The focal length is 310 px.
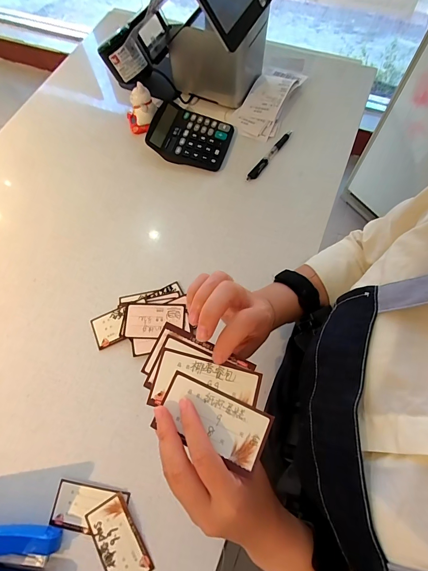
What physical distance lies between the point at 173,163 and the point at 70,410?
0.44 metres

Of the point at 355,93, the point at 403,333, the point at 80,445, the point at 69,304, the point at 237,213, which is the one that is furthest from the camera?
the point at 355,93

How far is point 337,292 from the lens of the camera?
0.38 m

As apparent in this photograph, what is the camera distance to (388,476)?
0.653 feet

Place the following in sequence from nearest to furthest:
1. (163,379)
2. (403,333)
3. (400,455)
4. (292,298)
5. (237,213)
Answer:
(400,455) < (403,333) < (163,379) < (292,298) < (237,213)

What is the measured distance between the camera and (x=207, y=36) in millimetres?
517

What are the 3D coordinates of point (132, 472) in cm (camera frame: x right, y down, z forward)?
(-10.3, 23.6, 38.7)

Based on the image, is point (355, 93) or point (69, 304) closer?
point (69, 304)

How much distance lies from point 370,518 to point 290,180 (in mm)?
495

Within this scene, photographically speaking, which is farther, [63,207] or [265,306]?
[63,207]

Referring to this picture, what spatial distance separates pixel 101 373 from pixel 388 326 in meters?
0.37

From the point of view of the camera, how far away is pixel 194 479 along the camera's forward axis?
22.6 cm

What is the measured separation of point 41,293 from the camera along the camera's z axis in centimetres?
48.5

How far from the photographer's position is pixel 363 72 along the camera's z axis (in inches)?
25.37

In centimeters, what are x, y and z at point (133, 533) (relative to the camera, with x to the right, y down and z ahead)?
(-9.4, 29.1, 36.1)

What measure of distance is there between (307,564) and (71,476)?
288mm

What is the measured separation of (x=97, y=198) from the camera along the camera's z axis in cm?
57.0

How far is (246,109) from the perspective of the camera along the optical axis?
1.972 ft

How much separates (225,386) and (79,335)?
289mm

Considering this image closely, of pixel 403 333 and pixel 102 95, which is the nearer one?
pixel 403 333

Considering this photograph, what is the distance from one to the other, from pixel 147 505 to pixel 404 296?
14.56 inches

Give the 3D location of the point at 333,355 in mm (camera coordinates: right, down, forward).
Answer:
(99, 58, 255)

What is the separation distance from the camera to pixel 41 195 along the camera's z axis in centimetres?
58.0
